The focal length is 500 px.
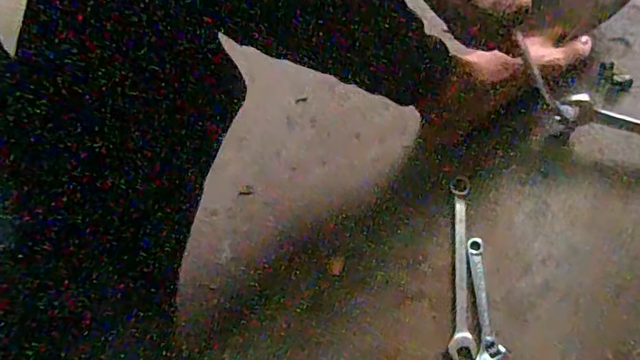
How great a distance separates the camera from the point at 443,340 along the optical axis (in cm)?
50.6

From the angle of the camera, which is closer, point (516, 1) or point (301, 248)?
point (516, 1)

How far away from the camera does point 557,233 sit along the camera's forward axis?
542mm

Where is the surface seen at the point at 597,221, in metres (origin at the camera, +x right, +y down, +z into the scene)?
(0.314, 0.046, 0.543)

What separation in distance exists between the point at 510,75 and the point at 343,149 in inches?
8.11

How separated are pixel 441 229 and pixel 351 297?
12.9 centimetres

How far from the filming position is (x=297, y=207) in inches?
23.12

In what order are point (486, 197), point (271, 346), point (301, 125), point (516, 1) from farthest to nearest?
point (301, 125) → point (486, 197) → point (271, 346) → point (516, 1)

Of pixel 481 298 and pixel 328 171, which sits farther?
pixel 328 171

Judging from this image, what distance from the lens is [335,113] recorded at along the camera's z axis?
2.040 ft

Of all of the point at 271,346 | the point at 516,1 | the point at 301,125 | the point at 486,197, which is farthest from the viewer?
the point at 301,125

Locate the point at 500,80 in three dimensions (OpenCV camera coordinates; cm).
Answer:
(19.4, -10.7, 53.1)

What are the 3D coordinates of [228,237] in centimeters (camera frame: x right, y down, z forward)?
(-10.3, 6.5, 56.5)

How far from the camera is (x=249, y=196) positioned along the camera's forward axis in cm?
58.8

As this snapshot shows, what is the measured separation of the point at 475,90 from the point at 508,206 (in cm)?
13.5

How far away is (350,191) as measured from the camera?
59.2 centimetres

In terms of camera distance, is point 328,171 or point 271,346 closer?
point 271,346

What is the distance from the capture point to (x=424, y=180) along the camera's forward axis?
22.74 inches

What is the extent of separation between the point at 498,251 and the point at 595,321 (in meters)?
0.121

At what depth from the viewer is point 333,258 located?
1.847 feet

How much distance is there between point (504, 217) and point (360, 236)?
0.165 m

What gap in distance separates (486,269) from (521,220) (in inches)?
2.80

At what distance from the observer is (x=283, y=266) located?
1.825ft
